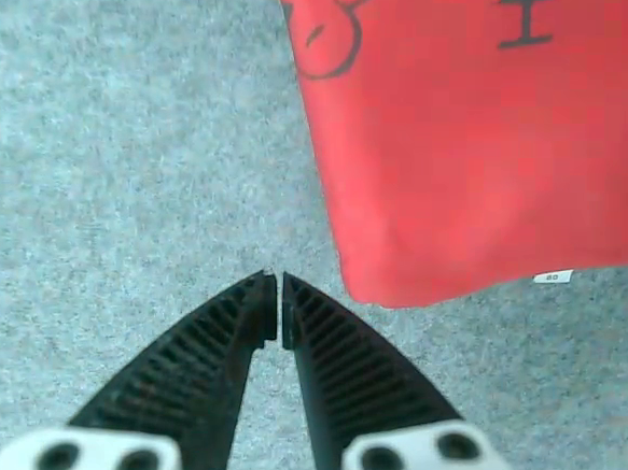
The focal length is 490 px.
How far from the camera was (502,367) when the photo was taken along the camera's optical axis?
234mm

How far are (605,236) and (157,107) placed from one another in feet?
0.57

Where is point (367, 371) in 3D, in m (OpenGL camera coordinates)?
(0.011, -0.027, -0.097)

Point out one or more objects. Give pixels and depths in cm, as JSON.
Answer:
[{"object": "red shirt", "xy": [473, 130], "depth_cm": 16.7}]

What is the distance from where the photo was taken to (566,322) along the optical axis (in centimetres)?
22.2

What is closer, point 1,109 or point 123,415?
point 123,415

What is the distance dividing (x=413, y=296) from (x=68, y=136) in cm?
14.8

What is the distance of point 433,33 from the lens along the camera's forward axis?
0.513ft

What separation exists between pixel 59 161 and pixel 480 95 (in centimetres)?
16.3

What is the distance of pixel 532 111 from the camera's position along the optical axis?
0.17 meters

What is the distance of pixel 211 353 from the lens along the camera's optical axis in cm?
10.1

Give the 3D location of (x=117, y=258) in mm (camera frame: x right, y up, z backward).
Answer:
(-87, -10, -215)

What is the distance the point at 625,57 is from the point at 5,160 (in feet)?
0.76

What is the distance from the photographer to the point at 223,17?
172 millimetres

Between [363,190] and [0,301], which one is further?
[0,301]

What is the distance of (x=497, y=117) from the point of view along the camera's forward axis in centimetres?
16.6

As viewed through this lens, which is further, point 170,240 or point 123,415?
point 170,240

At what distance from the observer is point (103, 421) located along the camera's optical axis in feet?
0.27
